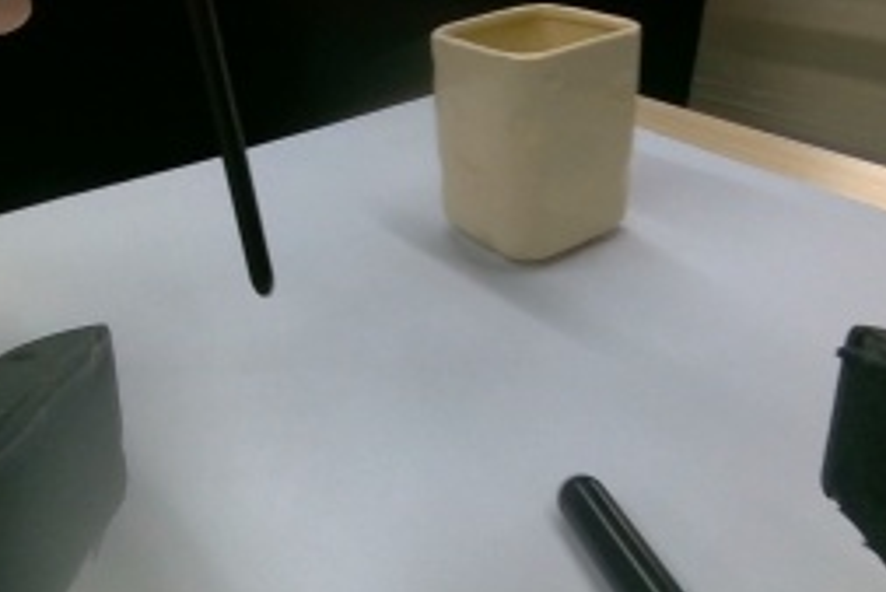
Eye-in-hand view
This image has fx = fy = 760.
1. What's the physical length of the cup @ (537, 61)?
13.9 cm
